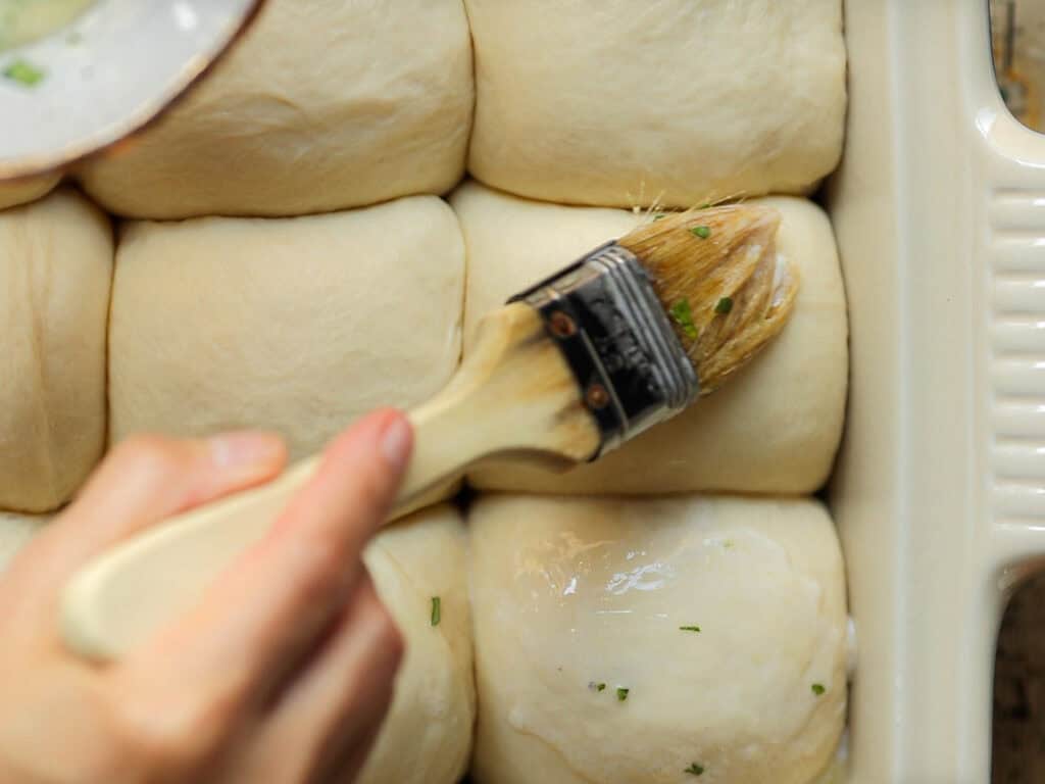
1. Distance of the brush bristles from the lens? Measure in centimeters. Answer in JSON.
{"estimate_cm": 36.2}
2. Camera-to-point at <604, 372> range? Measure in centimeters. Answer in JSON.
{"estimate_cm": 33.4}
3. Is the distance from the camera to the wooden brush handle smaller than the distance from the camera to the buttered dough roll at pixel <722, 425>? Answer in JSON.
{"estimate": true}
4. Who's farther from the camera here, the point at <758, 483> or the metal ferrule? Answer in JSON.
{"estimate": "point at <758, 483>"}
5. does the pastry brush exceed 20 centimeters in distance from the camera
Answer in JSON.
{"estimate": true}
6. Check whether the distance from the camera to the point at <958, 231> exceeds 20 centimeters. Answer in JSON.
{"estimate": true}
